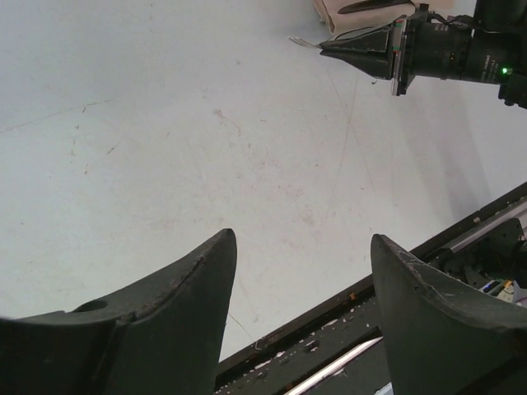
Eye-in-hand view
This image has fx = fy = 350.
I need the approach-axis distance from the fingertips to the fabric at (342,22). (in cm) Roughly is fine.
41 centimeters
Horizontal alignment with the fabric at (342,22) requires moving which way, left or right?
Right
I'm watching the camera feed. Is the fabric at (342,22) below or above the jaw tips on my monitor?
Above
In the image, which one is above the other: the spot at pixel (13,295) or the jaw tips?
The jaw tips
